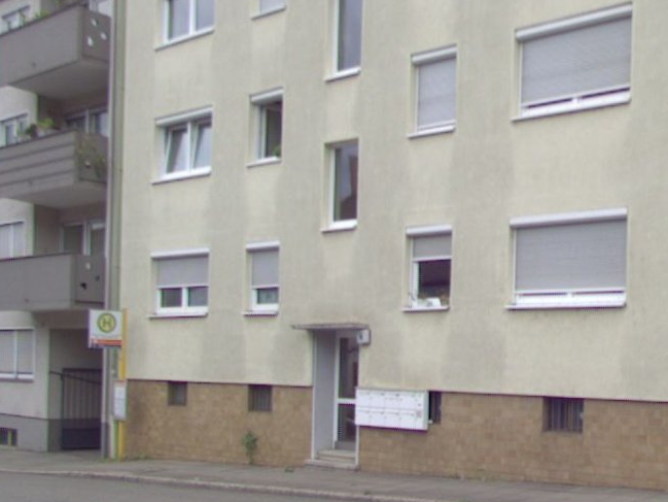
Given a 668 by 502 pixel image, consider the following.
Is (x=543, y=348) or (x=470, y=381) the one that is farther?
(x=470, y=381)

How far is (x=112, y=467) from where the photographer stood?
75.4 ft

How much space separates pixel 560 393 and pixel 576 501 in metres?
2.06

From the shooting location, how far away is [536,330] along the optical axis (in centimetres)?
1550

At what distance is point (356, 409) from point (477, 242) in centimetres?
382

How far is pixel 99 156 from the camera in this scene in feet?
83.5

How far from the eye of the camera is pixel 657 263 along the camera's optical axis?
1398 cm

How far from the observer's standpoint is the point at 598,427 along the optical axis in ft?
47.6

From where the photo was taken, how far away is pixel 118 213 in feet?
82.1

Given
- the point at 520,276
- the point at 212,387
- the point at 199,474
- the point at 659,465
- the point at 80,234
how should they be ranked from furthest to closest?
1. the point at 80,234
2. the point at 212,387
3. the point at 199,474
4. the point at 520,276
5. the point at 659,465

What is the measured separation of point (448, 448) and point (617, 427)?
339 cm

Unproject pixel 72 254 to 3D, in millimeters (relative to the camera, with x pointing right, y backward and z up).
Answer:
(-6765, -29088, -171)

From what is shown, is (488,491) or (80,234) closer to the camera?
(488,491)

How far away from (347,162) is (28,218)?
11.1 meters

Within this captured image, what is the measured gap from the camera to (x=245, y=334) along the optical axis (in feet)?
69.3

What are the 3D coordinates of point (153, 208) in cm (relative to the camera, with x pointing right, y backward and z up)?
(-385, -2402, 86)

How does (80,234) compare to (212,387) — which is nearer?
(212,387)

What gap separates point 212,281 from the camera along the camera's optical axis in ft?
72.4

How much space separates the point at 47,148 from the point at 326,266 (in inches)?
367

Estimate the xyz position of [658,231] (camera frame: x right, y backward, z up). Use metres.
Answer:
(4.54, -14.03, 0.30)

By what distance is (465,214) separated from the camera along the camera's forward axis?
55.4 ft

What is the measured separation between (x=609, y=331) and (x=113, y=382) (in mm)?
13524

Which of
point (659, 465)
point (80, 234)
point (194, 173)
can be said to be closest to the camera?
point (659, 465)
